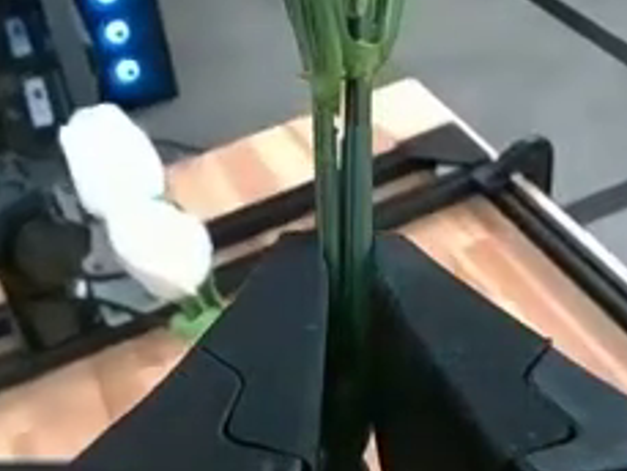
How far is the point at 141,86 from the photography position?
7.695 feet

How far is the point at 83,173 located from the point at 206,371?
0.26 metres

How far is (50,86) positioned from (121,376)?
5.135 ft

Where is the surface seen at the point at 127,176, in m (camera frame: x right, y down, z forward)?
(-0.067, -0.021, 0.320)

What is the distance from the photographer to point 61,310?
665 millimetres

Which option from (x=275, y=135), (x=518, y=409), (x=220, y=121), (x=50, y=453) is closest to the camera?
(x=518, y=409)

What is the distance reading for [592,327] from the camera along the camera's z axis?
0.66 meters

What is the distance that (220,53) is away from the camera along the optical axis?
2616 mm

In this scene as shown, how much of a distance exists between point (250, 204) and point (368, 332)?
0.69m

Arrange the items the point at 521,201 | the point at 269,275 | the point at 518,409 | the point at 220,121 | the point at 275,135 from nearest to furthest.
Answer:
the point at 518,409, the point at 269,275, the point at 521,201, the point at 275,135, the point at 220,121

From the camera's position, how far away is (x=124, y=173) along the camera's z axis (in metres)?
0.32

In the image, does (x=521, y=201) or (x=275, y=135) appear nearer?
(x=521, y=201)

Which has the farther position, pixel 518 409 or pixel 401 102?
pixel 401 102

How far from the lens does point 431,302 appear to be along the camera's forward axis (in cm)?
8.7

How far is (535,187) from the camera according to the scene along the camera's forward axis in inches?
29.99

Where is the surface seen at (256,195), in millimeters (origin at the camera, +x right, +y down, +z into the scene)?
(-52, -36, 794)

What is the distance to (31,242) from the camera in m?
0.60

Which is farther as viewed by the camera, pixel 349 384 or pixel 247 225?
pixel 247 225

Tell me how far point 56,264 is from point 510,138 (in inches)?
68.31

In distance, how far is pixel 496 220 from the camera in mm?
746

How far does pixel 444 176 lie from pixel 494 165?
0.04m

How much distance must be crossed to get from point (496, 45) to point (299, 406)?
2556 millimetres

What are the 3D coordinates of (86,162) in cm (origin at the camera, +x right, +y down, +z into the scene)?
(-8.3, -2.6, 32.1)
